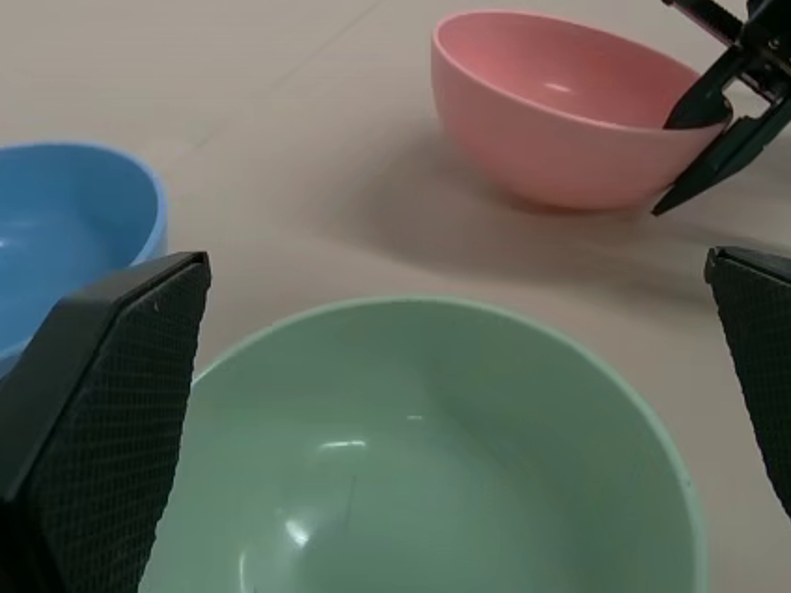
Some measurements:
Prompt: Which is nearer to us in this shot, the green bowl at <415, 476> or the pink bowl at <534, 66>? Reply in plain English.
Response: In this photo, of the green bowl at <415, 476> and the pink bowl at <534, 66>, the one closer to the camera is the green bowl.

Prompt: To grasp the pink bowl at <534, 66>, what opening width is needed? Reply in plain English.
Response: The pink bowl at <534, 66> is approximately 115 mm in width.

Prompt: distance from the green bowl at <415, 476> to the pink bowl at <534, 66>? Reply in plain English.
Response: The Euclidean distance from the green bowl at <415, 476> to the pink bowl at <534, 66> measures 235 mm.

